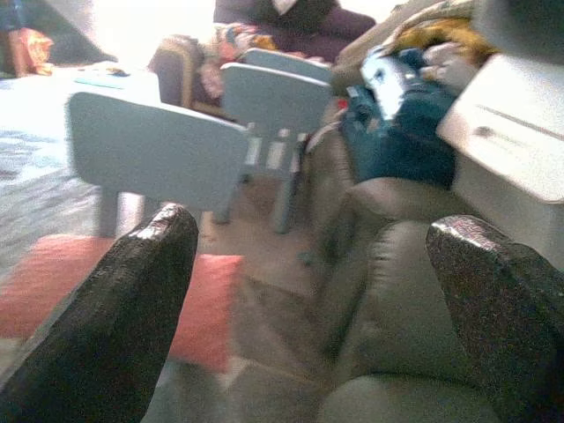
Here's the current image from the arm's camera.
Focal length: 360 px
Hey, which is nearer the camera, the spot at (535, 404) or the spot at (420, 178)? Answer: spot at (535, 404)
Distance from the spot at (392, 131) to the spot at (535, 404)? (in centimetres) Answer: 84.4
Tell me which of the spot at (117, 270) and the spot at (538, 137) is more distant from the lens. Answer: spot at (538, 137)
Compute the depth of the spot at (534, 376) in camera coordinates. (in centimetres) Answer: 6.4
